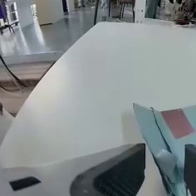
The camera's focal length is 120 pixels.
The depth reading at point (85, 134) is 16.2 centimetres.
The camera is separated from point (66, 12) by 382.7 centimetres.
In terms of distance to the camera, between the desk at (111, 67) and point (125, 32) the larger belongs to point (125, 32).
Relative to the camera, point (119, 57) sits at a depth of 28.6 centimetres.
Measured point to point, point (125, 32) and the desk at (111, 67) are 24.9 centimetres apart.
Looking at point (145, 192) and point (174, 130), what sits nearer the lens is point (145, 192).
